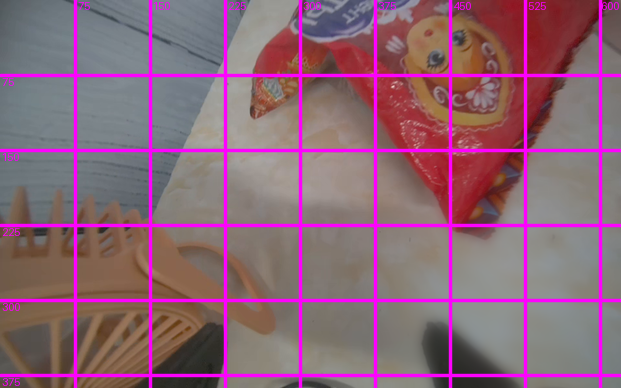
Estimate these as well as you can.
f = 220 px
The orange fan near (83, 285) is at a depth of 71 millimetres.
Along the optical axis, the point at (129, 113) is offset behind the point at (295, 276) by 78 millimetres.
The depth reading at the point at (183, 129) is 270 millimetres.
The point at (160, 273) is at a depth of 89 millimetres.
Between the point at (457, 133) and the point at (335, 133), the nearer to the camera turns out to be the point at (457, 133).
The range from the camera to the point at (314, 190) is 173 millimetres.
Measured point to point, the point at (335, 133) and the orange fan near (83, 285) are 169 millimetres apart.
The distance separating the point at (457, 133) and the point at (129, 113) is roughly 303 millimetres.
